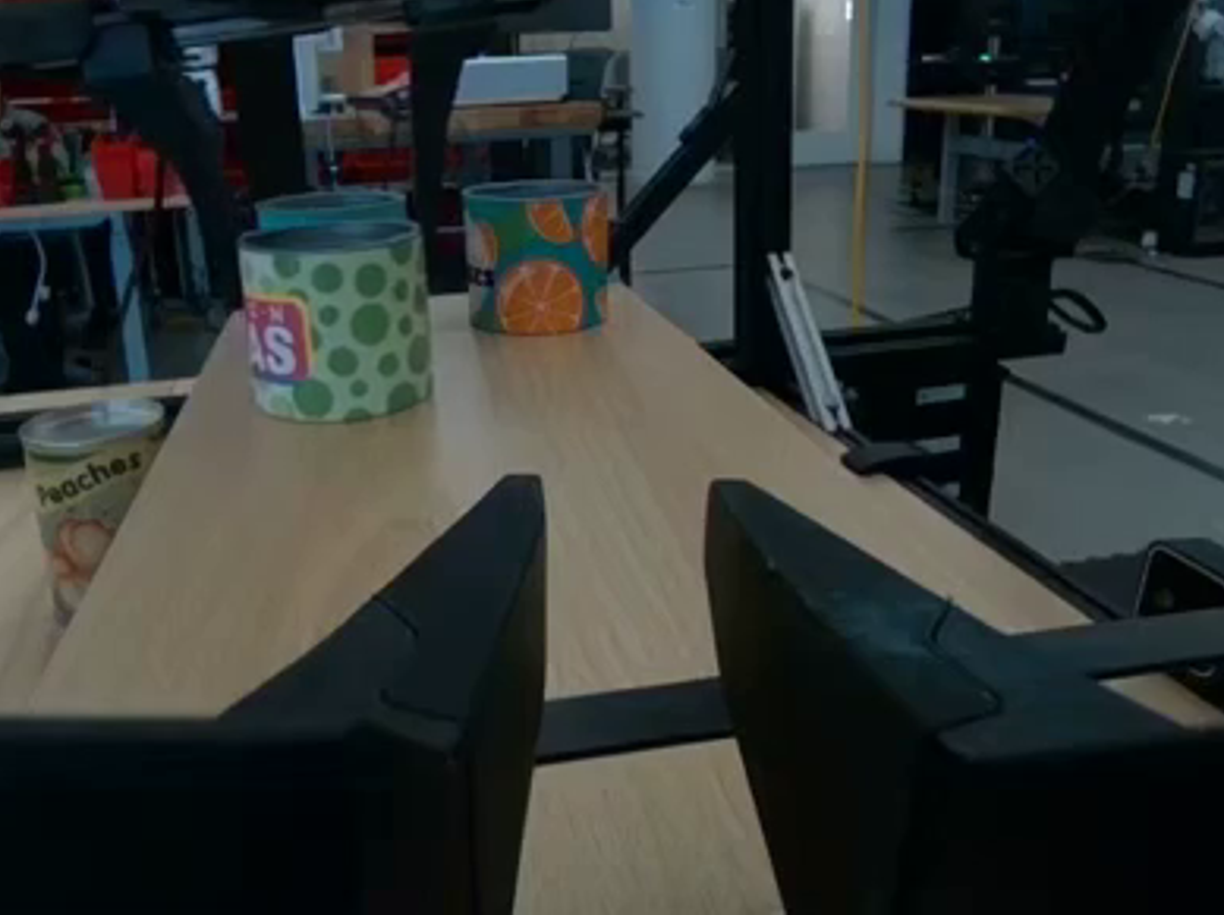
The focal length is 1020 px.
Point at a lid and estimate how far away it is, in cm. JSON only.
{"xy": [64, 432], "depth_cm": 49.1}
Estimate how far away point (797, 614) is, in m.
0.078
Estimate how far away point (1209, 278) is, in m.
4.984
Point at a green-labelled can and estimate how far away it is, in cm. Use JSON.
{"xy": [338, 328], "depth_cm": 34.2}
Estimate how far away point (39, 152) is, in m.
2.856
